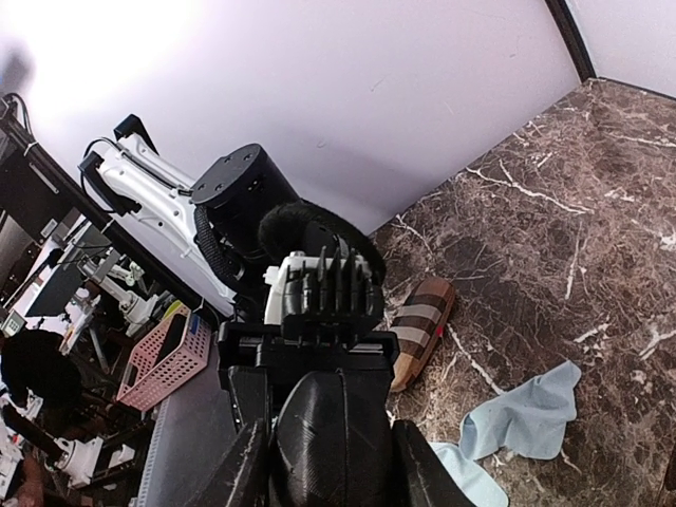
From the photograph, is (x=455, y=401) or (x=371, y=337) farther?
(x=455, y=401)

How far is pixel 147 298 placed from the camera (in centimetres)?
131.8

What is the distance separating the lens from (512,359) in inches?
13.10

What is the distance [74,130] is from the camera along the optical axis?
0.58 m

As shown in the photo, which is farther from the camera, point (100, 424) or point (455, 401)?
point (100, 424)

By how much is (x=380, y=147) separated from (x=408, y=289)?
28.7 centimetres

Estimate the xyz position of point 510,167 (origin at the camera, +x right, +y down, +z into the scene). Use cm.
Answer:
(30.5, -14.5, 54.1)

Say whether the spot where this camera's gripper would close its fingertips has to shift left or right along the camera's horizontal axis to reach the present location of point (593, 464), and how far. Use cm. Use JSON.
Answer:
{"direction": "right", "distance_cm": 21.8}

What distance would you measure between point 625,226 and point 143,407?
1029 mm

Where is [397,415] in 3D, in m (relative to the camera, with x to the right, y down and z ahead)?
(0.079, 0.184, 0.381)

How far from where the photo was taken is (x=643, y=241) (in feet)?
0.97

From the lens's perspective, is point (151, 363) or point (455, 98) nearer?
point (455, 98)

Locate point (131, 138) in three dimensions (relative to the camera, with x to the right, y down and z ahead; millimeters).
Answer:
(-225, -132, 359)

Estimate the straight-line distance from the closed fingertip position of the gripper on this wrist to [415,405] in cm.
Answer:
32.1

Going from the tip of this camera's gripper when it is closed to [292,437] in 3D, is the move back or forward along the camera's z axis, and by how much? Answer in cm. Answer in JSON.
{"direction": "back", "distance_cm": 1.9}

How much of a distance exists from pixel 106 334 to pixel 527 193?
12.501ft

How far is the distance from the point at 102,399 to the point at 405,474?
10.661 ft

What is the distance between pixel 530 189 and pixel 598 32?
384 mm

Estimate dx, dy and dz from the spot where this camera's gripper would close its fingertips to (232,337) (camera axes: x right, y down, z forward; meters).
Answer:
(-0.051, -0.008, 0.092)

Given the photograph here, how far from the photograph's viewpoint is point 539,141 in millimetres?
535

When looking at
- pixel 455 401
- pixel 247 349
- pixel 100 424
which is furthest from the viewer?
pixel 100 424

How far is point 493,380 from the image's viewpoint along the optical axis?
0.33 m

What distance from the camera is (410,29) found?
54.8 cm

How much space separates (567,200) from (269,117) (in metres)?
0.51

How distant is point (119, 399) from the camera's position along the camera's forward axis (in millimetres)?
761

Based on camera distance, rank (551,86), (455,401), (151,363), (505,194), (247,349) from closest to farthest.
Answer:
(247,349) < (455,401) < (505,194) < (551,86) < (151,363)

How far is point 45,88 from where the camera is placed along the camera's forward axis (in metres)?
0.52
